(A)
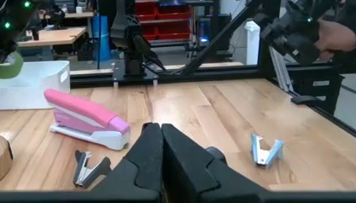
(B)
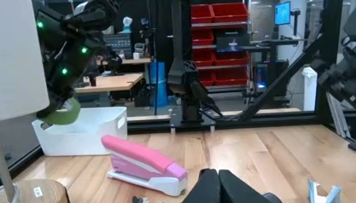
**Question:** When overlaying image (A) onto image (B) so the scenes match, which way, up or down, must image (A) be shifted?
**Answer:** down

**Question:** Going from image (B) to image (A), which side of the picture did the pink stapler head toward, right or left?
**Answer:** left

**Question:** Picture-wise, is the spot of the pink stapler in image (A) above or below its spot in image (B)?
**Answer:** above

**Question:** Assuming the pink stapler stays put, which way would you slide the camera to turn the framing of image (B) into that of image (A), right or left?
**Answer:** right

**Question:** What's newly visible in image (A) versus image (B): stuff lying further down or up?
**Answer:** down

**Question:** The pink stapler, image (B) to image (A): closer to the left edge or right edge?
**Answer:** left edge

